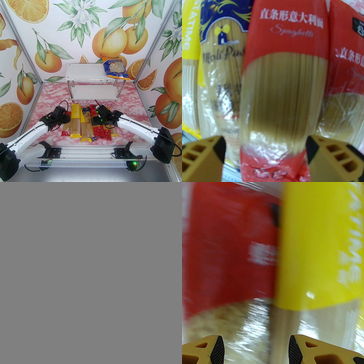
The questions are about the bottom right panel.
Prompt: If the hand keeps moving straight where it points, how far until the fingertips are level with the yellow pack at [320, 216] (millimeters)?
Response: 50mm in the pointing direction.

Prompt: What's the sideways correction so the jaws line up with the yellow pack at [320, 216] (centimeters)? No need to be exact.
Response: About 5cm right, I think.

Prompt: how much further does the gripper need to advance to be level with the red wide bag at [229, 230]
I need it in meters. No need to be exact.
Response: It's 0.05m.

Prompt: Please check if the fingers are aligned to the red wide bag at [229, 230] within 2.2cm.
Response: Nope.

